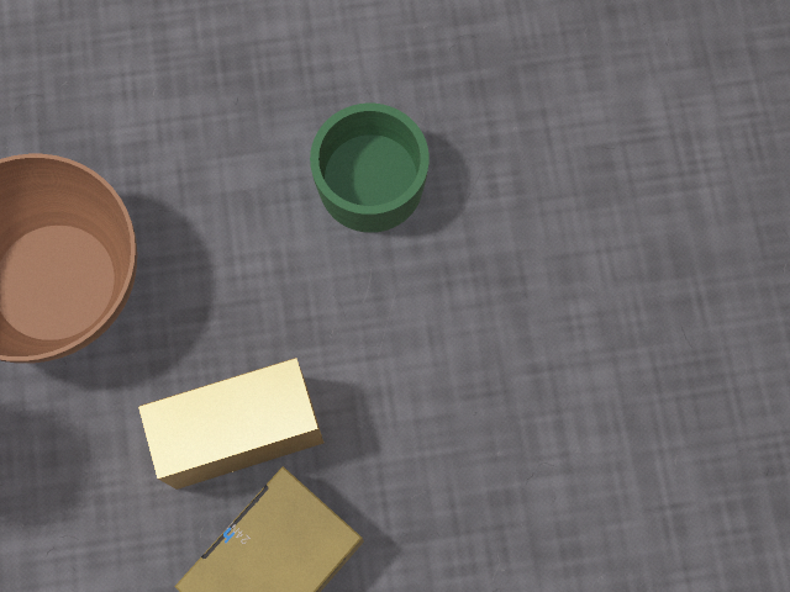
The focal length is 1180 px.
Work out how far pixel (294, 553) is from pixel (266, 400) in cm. 7.1 cm
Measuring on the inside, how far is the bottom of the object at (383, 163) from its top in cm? 2.7 cm
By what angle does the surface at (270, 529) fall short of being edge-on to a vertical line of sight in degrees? 90°
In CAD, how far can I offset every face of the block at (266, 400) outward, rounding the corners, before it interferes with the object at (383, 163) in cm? 8.0 cm
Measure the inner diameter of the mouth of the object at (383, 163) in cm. 5.1 cm
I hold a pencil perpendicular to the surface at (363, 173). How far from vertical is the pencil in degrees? 0°
